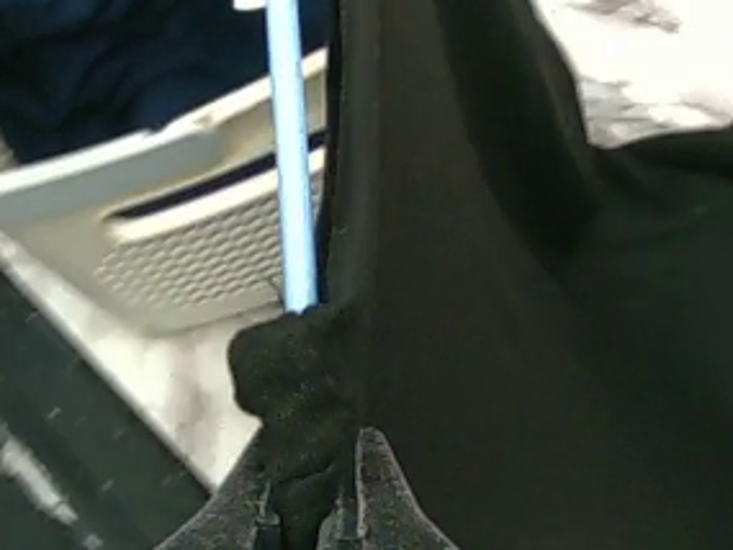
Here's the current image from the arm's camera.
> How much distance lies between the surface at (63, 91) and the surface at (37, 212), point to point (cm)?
About 13.3 centimetres, straight-line.
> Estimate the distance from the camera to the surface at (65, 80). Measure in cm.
Roughly 53.4 centimetres.
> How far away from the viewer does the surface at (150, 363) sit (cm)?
Roughly 58.7 centimetres from the viewpoint.
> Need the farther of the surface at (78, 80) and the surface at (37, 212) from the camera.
Looks like the surface at (78, 80).
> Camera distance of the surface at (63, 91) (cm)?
Looks like 53.7 centimetres.
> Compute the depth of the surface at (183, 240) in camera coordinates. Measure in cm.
Somewhere near 48.2 centimetres.
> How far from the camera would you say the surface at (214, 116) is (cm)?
Somewhere near 40.6 centimetres.
